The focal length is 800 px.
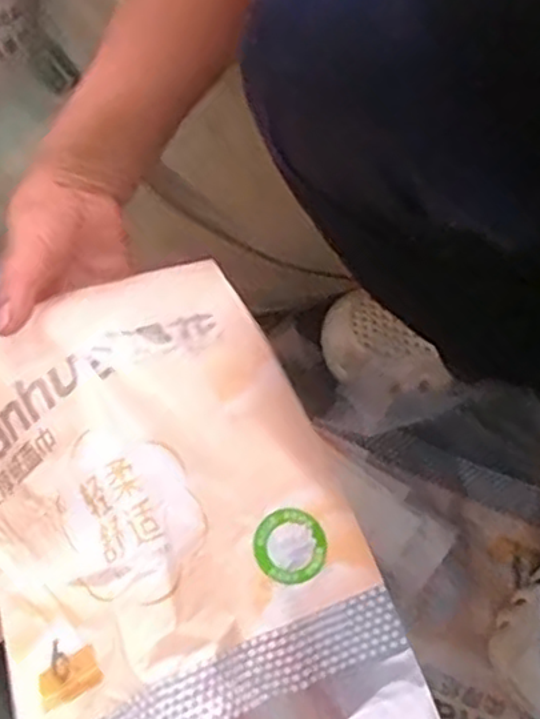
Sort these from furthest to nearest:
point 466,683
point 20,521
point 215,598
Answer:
point 466,683, point 20,521, point 215,598

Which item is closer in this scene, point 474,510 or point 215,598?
point 215,598

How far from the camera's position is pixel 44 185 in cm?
46.3

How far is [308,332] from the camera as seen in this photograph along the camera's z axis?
0.684 metres

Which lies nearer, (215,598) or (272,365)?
(215,598)

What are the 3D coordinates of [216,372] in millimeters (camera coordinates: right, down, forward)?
(-29, 7, 436)

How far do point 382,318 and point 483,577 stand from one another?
0.701ft

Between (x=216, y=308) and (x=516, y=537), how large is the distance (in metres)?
0.315

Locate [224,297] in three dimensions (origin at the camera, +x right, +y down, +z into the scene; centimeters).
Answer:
(-2.7, -3.6, 47.4)

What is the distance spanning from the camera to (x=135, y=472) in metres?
0.405

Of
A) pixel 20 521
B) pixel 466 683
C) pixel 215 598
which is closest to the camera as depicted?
pixel 215 598

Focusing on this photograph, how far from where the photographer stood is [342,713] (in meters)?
0.391

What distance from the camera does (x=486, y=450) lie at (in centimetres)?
64.5

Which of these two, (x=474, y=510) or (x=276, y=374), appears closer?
(x=276, y=374)

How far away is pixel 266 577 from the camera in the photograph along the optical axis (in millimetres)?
399

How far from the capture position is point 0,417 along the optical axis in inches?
17.37

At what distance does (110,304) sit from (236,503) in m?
0.137

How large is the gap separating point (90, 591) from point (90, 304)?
0.518 ft

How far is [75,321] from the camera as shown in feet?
1.443

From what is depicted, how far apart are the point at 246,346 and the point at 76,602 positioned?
0.164 m

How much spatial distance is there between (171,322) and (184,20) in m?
0.161

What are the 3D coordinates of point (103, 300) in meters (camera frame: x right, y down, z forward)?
(-0.096, -0.034, 0.457)

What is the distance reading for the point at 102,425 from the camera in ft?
1.354
